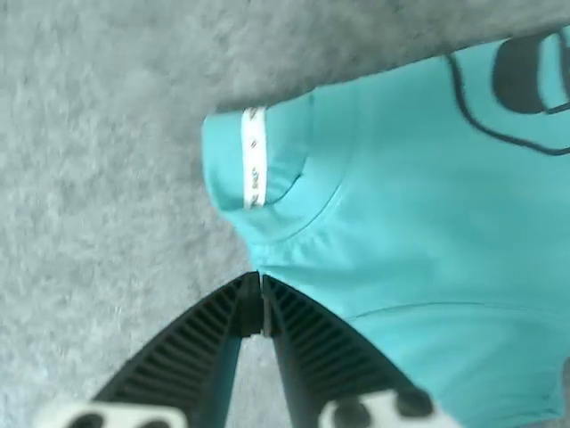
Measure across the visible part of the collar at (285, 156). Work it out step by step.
Real size: about 6.0 cm
Endpoints: (272, 106), (304, 227)
Apparent size = sqrt((304 - 272)^2 + (227 - 106)^2) = 125 px
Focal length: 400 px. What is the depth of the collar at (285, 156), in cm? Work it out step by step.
Depth = focal length * real size / apparent size = 400 * 6.0 / 125 = 19.2 cm
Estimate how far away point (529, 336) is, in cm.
20.2
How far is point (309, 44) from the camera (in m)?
0.19
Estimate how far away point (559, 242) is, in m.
0.19
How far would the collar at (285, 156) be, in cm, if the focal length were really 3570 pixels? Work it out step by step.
Depth = focal length * real size / apparent size = 3570 * 6.0 / 125 = 171.4 cm
